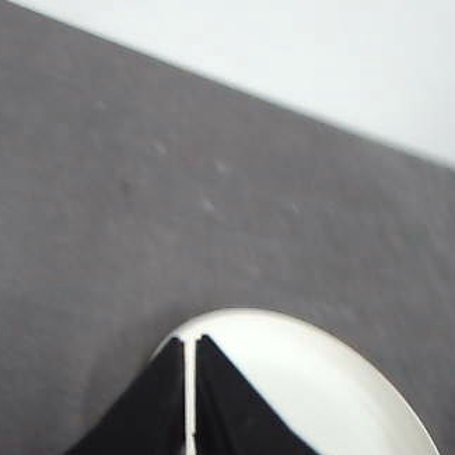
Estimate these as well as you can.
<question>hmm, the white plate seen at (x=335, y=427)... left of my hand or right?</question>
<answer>right</answer>
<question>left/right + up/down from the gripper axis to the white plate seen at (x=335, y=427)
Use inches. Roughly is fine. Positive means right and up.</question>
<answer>(4, -8)</answer>
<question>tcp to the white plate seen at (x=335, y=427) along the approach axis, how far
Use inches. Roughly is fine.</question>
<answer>9</answer>
